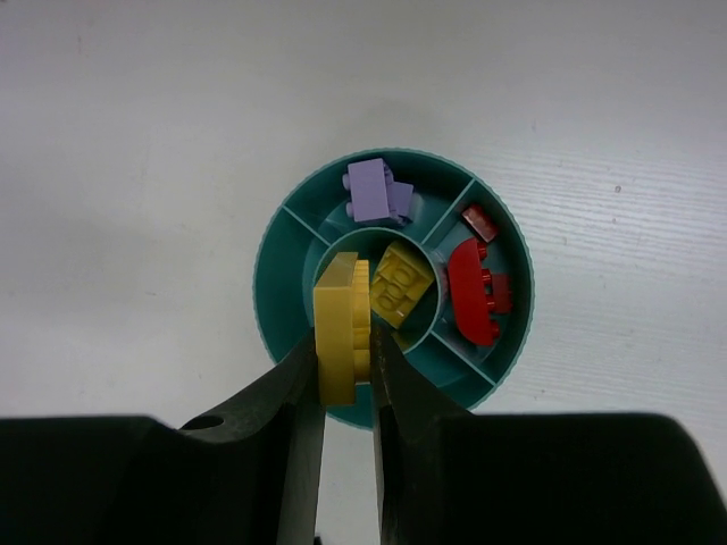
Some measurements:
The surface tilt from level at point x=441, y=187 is 81°.
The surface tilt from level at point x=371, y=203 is 2°.
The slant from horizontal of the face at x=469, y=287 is 1°.
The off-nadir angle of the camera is 13°.
